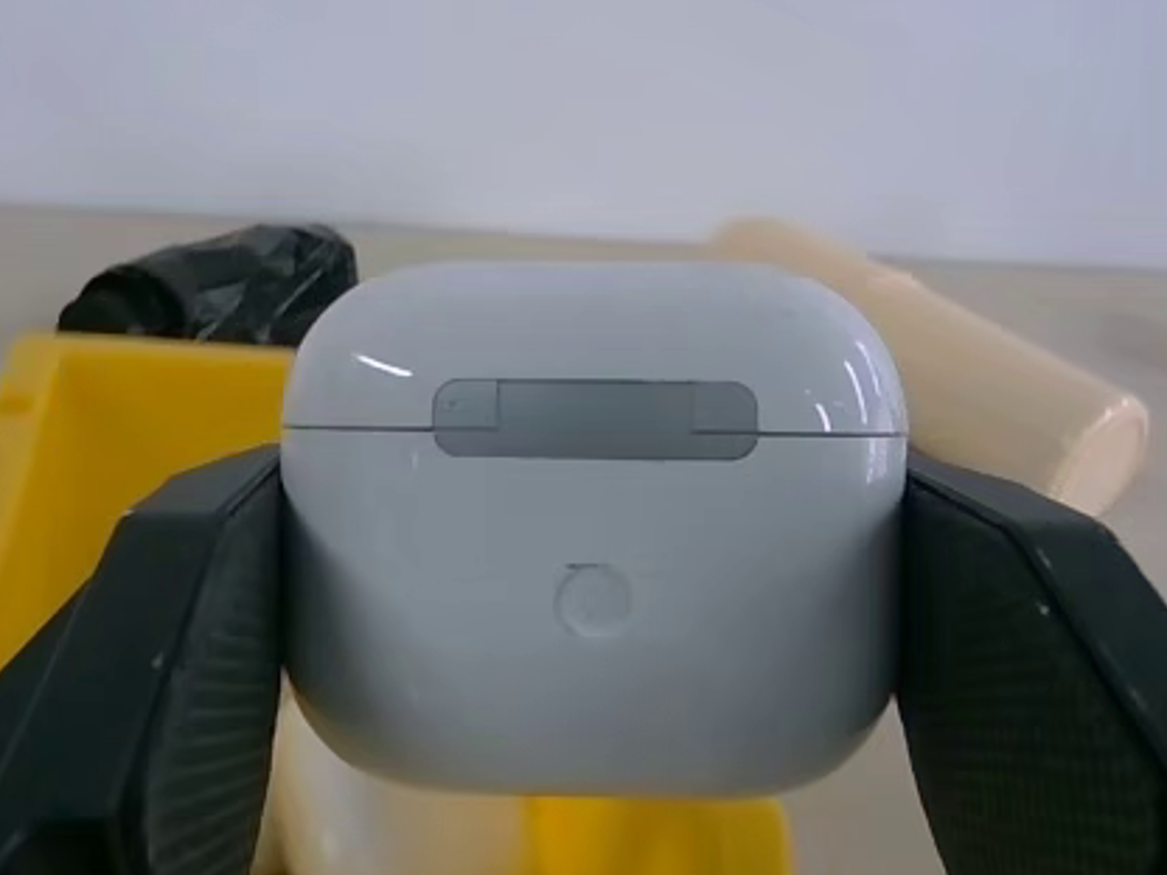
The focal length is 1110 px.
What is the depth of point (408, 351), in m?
0.087
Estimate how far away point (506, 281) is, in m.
0.089
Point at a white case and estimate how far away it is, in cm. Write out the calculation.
Position in the image: (593, 489)
Edge pixels: (293, 528), (896, 528)
Span in the image = 896 - 293 = 603 px
Real span ≈ 4.8 cm
Distance = focal length · real span / span in the image = 1110 · 4.8 / 603 = 8.8 cm
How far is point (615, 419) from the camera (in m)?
0.086
